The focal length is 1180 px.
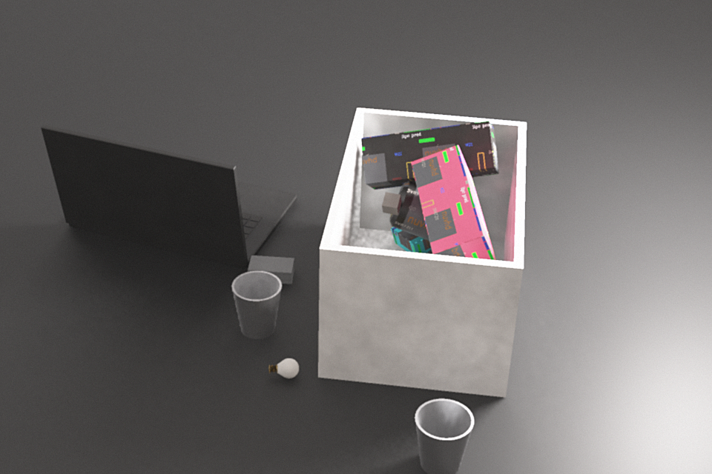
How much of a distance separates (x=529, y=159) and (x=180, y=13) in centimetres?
92.0

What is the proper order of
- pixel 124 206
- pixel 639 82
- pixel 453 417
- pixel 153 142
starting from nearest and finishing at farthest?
pixel 453 417, pixel 124 206, pixel 153 142, pixel 639 82

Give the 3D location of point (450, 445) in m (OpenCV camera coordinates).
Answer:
(0.116, 0.256, 1.442)

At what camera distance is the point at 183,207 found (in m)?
1.787

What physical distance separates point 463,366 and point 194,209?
48.5 cm

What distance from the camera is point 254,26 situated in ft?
8.417

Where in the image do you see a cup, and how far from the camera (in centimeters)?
(444,426), 150.9 centimeters

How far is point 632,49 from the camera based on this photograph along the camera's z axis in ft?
8.267

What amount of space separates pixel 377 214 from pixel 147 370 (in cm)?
48.1

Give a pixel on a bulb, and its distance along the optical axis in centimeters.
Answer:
(285, 368), 161.5 centimeters

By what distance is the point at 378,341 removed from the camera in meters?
1.584

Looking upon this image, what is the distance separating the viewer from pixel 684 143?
219.8cm

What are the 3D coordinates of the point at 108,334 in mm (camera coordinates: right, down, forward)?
(-357, 141, 1699)

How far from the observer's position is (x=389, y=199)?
66.52 inches

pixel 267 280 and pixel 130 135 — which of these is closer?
pixel 267 280

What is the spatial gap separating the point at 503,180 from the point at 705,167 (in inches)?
19.30

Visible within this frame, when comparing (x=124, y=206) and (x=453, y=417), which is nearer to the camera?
(x=453, y=417)

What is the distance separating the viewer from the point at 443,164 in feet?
5.405

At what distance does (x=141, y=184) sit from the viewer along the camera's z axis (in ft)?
5.857
